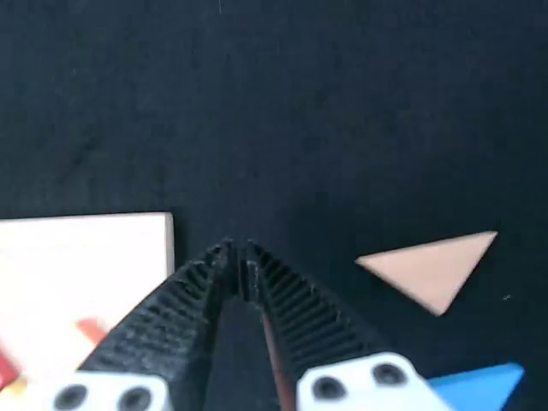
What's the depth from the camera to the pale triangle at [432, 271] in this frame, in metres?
Looks like 0.145 m.
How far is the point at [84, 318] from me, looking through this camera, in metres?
Close to 0.154 m.
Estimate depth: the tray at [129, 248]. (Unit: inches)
Its depth is about 6.1 in.
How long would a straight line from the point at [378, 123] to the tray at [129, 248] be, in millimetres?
Just about 111 mm.
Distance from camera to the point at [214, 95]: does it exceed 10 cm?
yes
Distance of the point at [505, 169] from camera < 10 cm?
no
